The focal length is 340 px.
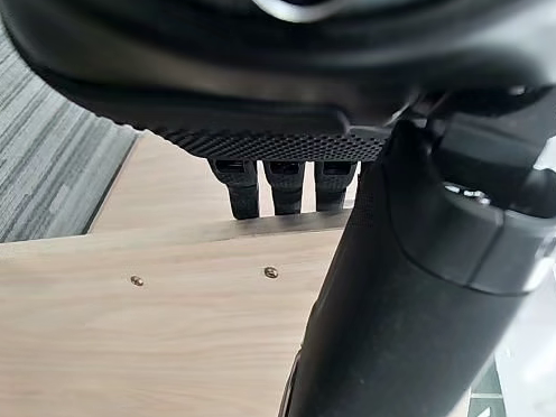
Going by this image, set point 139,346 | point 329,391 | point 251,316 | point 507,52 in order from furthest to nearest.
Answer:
point 139,346 → point 251,316 → point 329,391 → point 507,52

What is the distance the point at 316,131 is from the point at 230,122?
0.051 ft

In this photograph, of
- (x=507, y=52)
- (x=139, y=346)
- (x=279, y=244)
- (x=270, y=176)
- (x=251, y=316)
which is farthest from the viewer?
(x=139, y=346)

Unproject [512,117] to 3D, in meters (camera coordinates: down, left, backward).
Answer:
(-0.014, -0.036, -0.049)

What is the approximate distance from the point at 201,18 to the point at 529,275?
6.0cm

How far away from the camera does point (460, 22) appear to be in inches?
1.67

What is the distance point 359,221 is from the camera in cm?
6.1

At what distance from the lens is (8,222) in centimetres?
74.3

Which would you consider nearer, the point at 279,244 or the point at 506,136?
the point at 506,136

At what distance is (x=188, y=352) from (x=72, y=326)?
3.61 inches

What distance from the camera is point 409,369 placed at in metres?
0.060

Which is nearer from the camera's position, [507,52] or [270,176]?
[507,52]

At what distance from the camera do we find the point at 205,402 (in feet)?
1.057

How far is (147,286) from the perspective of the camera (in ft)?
0.752

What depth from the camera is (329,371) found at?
67 millimetres

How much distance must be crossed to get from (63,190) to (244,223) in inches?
32.58

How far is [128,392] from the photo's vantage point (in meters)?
0.343

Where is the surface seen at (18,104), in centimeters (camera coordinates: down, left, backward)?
(-21.6, 54.2, -79.9)

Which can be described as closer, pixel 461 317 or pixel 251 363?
pixel 461 317

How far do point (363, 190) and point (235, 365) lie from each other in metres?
0.250

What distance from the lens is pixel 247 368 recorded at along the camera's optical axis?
27.0cm

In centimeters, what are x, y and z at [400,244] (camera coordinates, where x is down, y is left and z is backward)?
(0.6, -2.0, -5.3)
